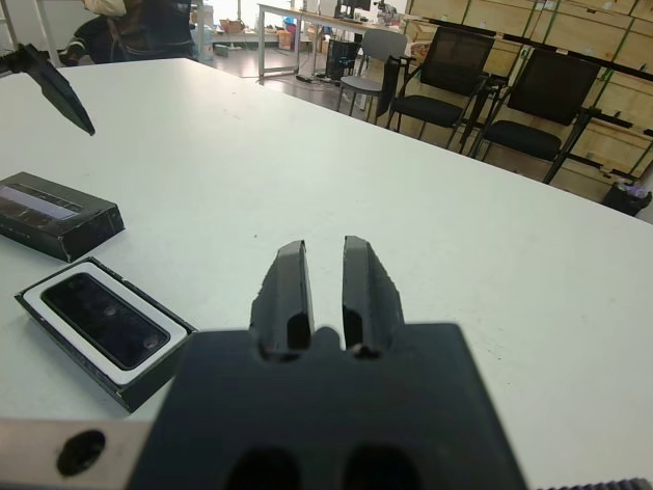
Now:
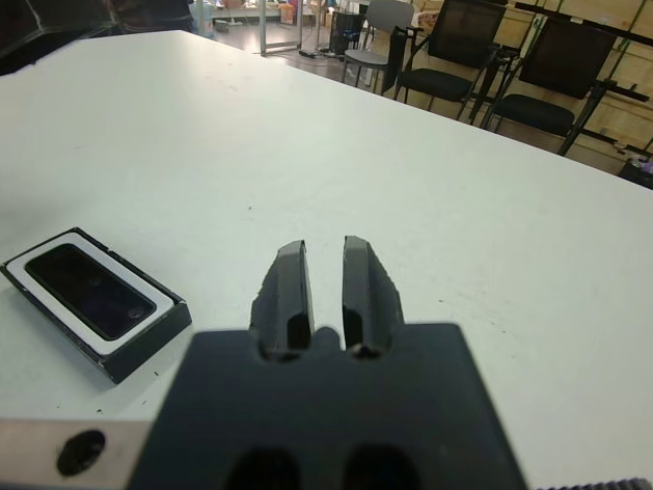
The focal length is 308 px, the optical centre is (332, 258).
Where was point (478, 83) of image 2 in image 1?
[468, 110]
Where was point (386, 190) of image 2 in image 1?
[384, 218]
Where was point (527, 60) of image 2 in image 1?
[515, 89]
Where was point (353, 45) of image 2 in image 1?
[348, 71]
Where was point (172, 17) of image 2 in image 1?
[174, 41]
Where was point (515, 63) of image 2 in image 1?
[503, 91]
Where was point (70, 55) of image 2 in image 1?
[76, 81]
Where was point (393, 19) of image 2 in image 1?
[387, 48]
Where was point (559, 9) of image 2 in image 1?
[545, 41]
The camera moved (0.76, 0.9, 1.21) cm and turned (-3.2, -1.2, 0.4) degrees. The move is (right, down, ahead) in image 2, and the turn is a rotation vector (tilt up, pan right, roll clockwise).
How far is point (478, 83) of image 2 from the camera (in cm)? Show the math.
Same point in image 1: (468, 110)
Lens distortion: small
Without the rotation = (468, 110) rotated by (3.2, 1.2, -0.4) degrees = (479, 86)
Disparity in y = 86 − 83 = 3 px, too small to triangulate
Depth by eye ≈ 203.8 cm
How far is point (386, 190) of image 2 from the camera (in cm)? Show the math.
Same point in image 1: (384, 218)
Lens distortion: small
Without the rotation = (384, 218) rotated by (3.2, 1.2, -0.4) degrees = (391, 200)
Disparity in y = 200 − 190 = 10 px
Pixels from centre = 200 − 258 = -58 px
Depth = (focal length × move down − pixels from centre × move ahead) / disparity = (308 × 0.9 − (-58) × 1.21) / 10 = (277.2 − (-70.18)) / 10 = 347.38 / 10 = 34.7 cm
